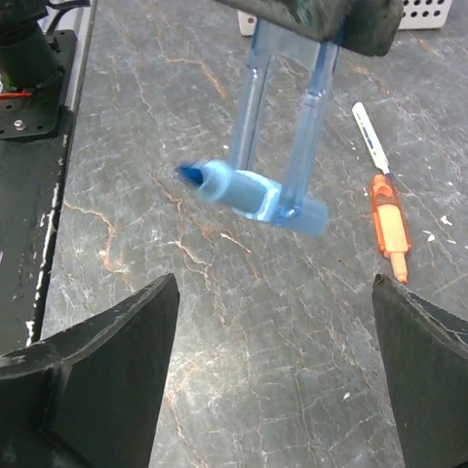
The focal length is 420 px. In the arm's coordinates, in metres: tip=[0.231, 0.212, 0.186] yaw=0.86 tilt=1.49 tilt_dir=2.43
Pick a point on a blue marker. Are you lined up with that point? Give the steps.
Blue marker: at (240, 189)
Going straight down, the gripper lands at: (274, 402)
Gap right in the image ≈ -0.011 m
Gap up in the image ≈ 0.008 m
Image right, in the arm's axes = (cos(yaw), sin(yaw)) = (cos(0.86), sin(0.86)) = (0.652, 0.758)
Image up, in the arm's axes = (-sin(yaw), cos(yaw)) = (-0.758, 0.652)
Move = gap right * image right + gap up * image up = -0.011 * (0.652, 0.758) + 0.008 * (-0.758, 0.652) = (-0.013, -0.003) m
Goal = tip + move = (0.231, 0.212) + (-0.013, -0.003) = (0.218, 0.209) m
Length of the move = sqrt((-0.013)^2 + (-0.003)^2) = 0.013 m
Lined up (within 0.02 m)? 0.013 < 0.02, so yes
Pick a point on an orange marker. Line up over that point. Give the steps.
Orange marker: at (389, 219)
Going straight down, the gripper lands at: (274, 402)
Gap right in the image ≈ 0.098 m
Gap up in the image ≈ 0.148 m
Image right, in the arm's axes = (cos(yaw), sin(yaw)) = (cos(0.86), sin(0.86)) = (0.652, 0.758)
Image up, in the arm's axes = (-sin(yaw), cos(yaw)) = (-0.758, 0.652)
Move = gap right * image right + gap up * image up = 0.098 * (0.652, 0.758) + 0.148 * (-0.758, 0.652) = (-0.048, 0.171) m
Goal = tip + move = (0.231, 0.212) + (-0.048, 0.171) = (0.183, 0.383) m
Length of the move = sqrt((-0.048)^2 + 0.171^2) = 0.178 m
Lined up already (within 0.02 m)? 0.178 >= 0.02, so no
